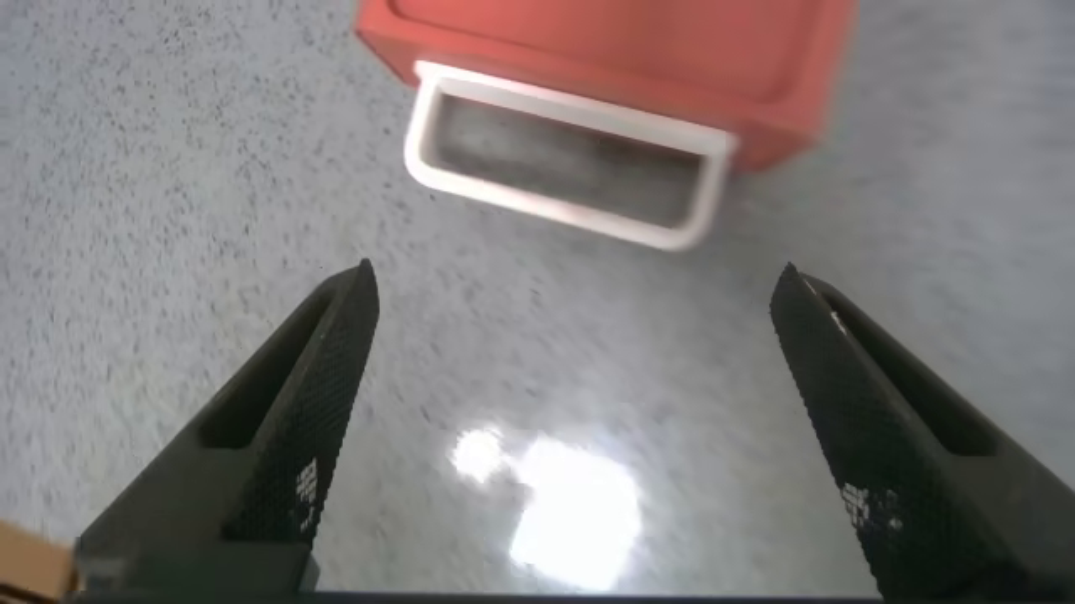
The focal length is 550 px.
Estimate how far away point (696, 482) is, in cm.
29.4
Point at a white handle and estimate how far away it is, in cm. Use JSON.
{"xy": [644, 126], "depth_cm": 23.8}
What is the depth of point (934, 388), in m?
0.085
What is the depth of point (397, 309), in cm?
31.3
